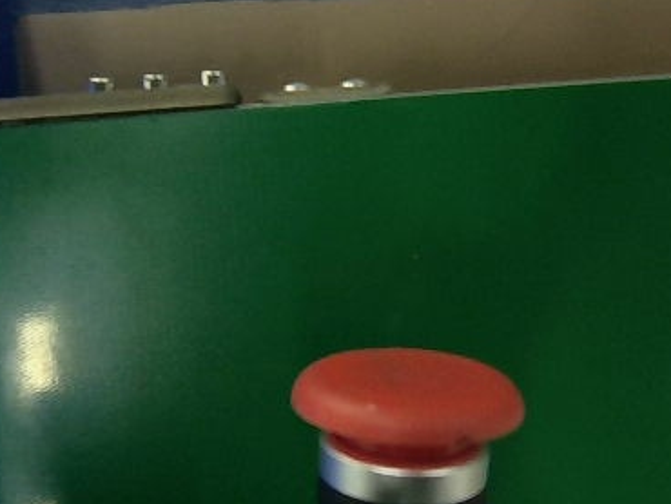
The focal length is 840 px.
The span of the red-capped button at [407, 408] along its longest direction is 0.042 metres.
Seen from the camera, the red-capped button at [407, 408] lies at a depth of 0.147 metres.
